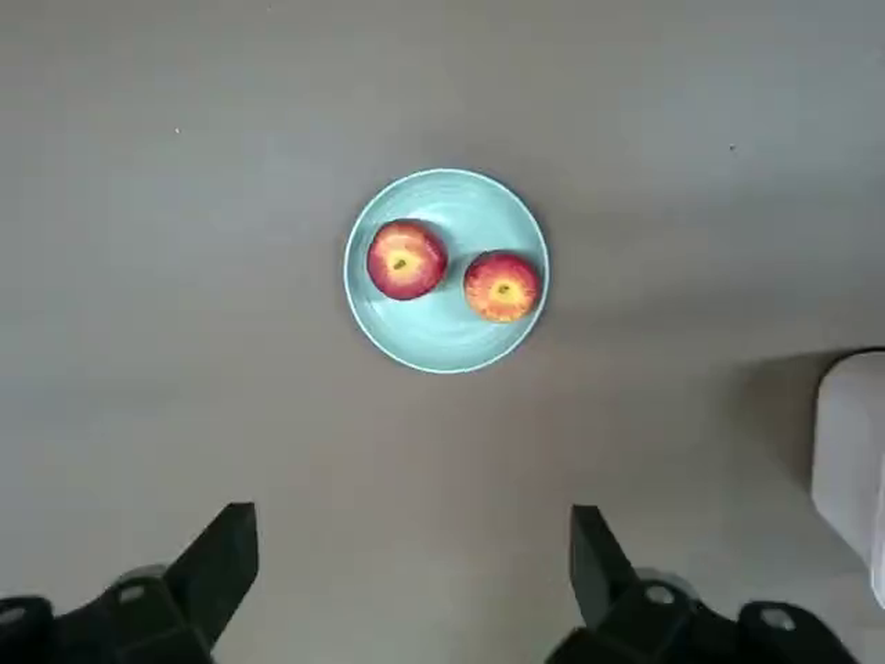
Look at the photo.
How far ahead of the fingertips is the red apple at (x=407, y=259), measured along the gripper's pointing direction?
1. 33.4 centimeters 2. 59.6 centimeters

1

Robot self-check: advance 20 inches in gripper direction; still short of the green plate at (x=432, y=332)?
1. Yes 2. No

2

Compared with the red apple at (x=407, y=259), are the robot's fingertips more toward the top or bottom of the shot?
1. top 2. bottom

2

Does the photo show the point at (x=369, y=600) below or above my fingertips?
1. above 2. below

2

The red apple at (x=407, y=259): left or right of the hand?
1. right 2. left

2

